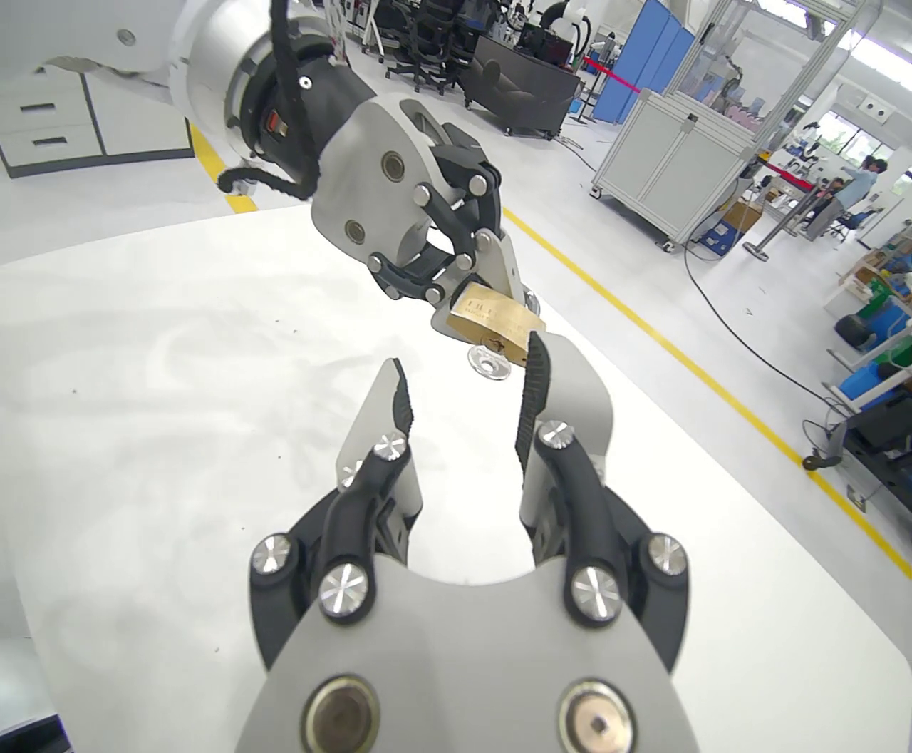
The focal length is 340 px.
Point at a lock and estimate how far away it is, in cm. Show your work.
Location: (492, 319)
Opposite edges: (486, 343), (509, 297)
Apparent span = √((509 - 486)² + (343 - 297)²) = 51 px
Actual span ≈ 2.5 cm
Depth = focal length × actual span / apparent span = 340 × 2.5 / 51 = 16.7 cm
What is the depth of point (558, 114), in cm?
376.4
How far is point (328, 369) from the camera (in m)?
0.350
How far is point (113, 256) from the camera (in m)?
0.355
